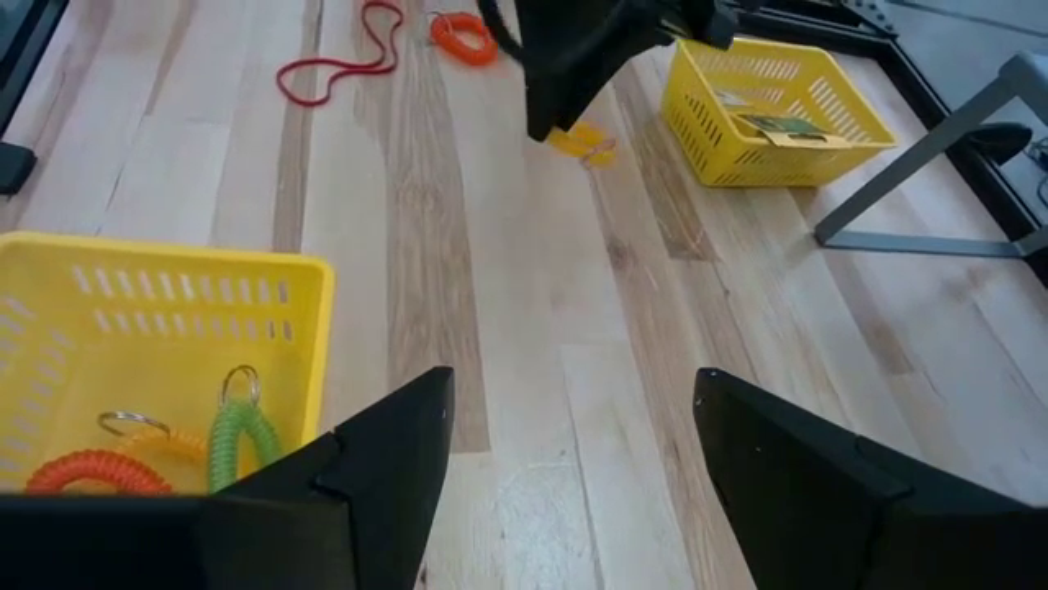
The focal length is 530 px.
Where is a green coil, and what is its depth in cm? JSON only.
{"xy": [241, 418], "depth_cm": 20.6}
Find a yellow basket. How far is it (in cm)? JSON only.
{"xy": [780, 76], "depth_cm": 44.2}
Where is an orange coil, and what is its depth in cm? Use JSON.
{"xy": [103, 466], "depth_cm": 17.6}
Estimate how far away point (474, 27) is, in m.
0.413
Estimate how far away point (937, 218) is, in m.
0.456
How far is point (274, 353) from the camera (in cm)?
24.0
